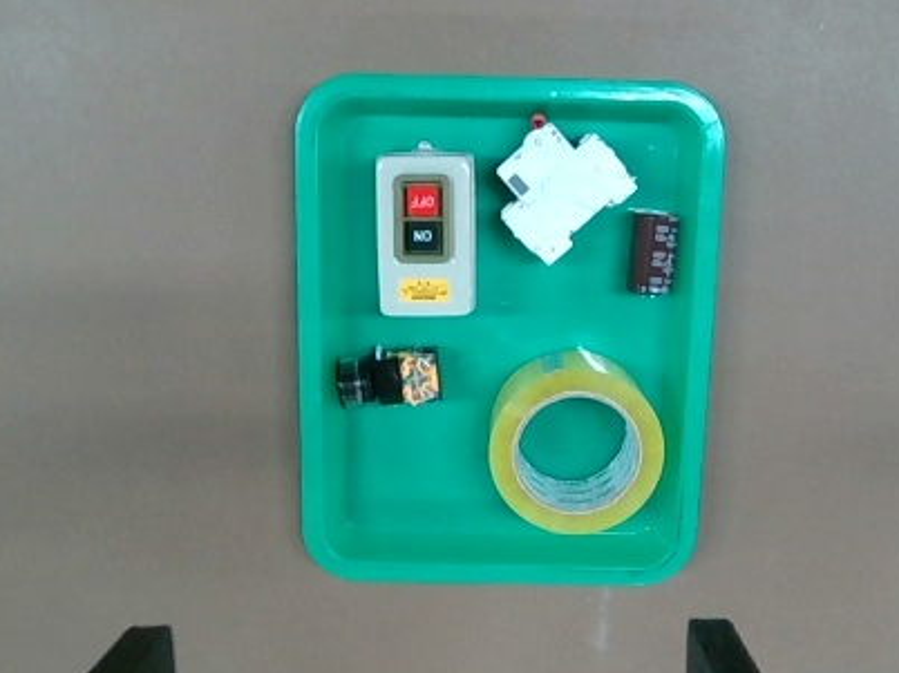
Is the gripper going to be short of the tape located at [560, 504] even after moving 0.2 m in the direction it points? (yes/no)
yes
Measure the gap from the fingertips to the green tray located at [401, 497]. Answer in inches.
The fingertips are 18 in from the green tray located at [401, 497].
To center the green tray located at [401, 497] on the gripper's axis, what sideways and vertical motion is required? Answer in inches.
The in-plane displacement from the gripper axis to the green tray located at [401, 497] amounts to 2 in to the left and 4 in down.
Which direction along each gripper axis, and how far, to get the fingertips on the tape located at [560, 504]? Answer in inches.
The hand-frame displacement from the fingertips to the tape located at [560, 504] is 2 in to the right, 4 in down and 15 in forward.
